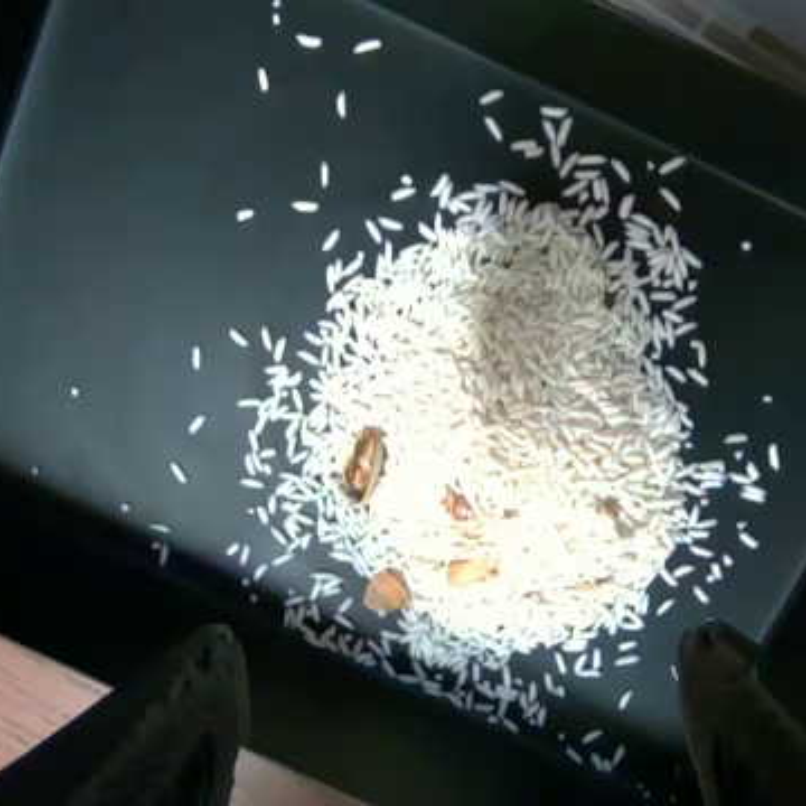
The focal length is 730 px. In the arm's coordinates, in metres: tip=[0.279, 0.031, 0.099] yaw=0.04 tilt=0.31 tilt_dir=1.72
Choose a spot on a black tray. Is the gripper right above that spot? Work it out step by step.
Black tray: at (128, 130)
Going straight down, the gripper lands at: (465, 474)
Gap right in the picture: about -0.090 m
Gap up in the picture: about 0.091 m
Picture right, in the arm's axes = (cos(yaw), sin(yaw)) = (cos(0.04), sin(0.04)) = (0.999, 0.040)
Picture up, in the arm's axes = (-sin(yaw), cos(yaw)) = (-0.040, 0.999)
Move = gap right * picture right + gap up * picture up = -0.090 * (0.999, 0.040) + 0.091 * (-0.040, 0.999) = (-0.094, 0.087) m
Target = tip + move = (0.279, 0.031) + (-0.094, 0.087) = (0.185, 0.118) m
Length of the move = sqrt((-0.094)^2 + 0.087^2) = 0.128 m
Lined up (within 0.02 m)? 0.128 >= 0.02, so no
